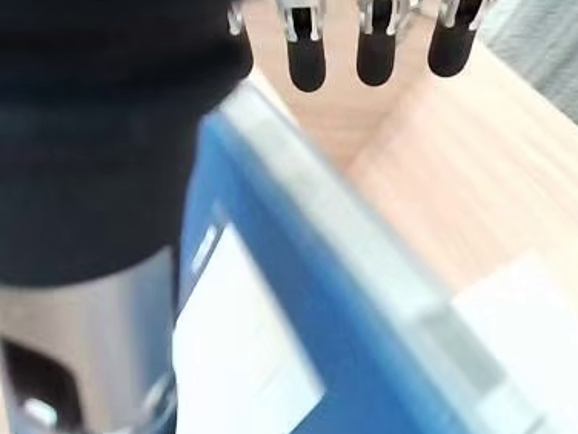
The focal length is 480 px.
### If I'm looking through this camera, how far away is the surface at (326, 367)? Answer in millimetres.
The surface at (326, 367) has a depth from the camera of 97 mm.

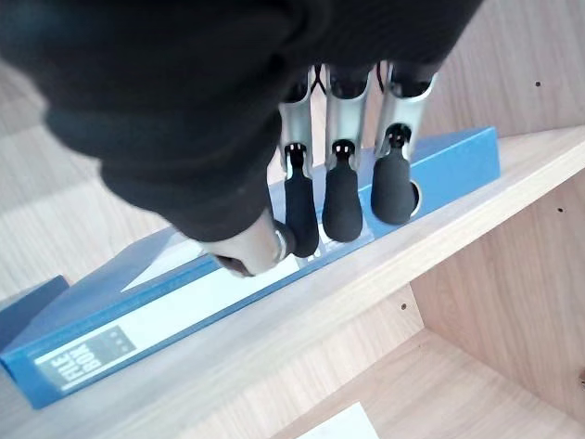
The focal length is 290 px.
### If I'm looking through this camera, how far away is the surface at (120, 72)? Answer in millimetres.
The surface at (120, 72) has a depth from the camera of 42 mm.

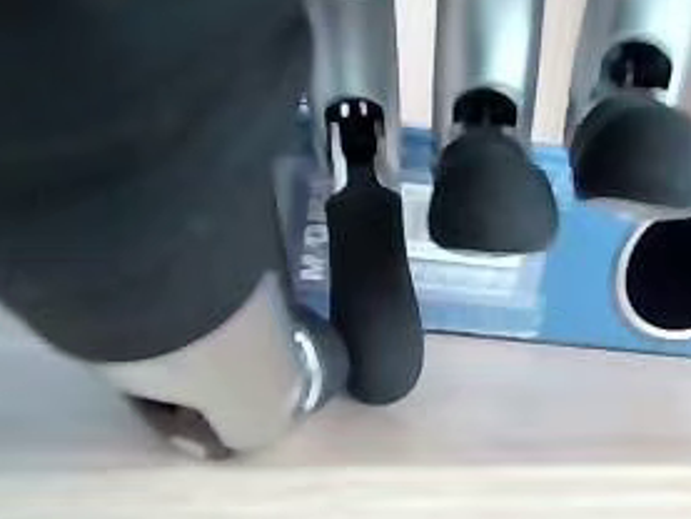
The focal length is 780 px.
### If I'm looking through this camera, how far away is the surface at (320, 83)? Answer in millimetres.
The surface at (320, 83) has a depth from the camera of 137 mm.

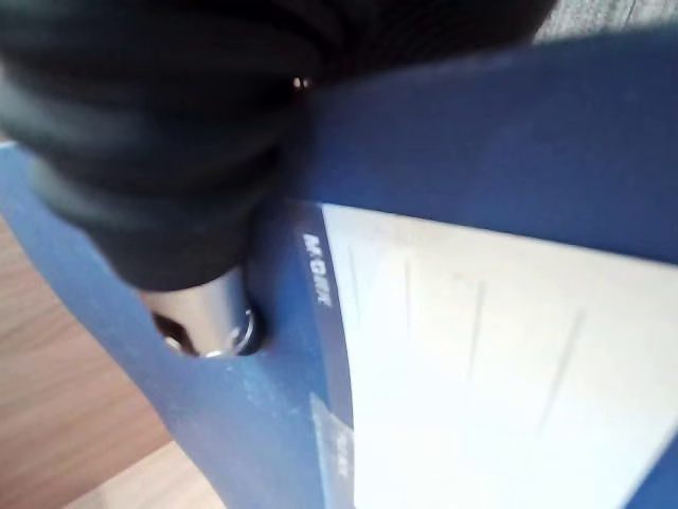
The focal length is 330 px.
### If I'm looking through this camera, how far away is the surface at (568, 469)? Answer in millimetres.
The surface at (568, 469) has a depth from the camera of 65 mm.

